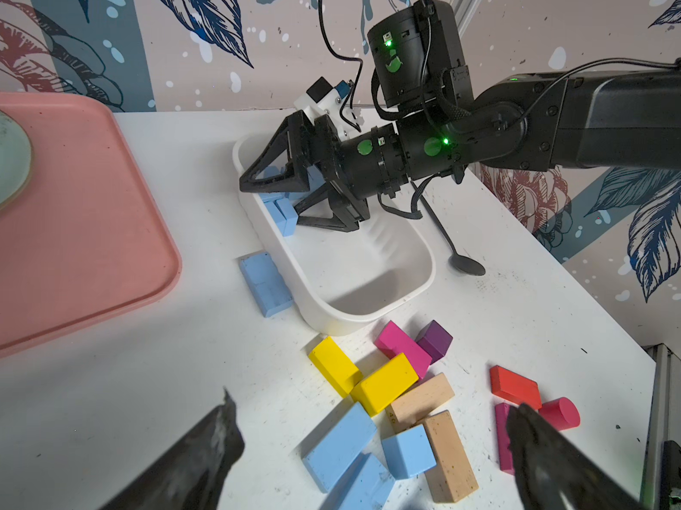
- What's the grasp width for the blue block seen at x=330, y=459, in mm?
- Approx. 29 millimetres.
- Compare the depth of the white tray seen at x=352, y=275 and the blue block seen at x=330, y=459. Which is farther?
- The white tray.
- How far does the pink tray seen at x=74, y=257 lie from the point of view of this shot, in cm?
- Approx. 24.6 centimetres.
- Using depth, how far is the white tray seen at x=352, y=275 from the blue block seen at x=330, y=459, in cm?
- Approx. 18.1 centimetres.
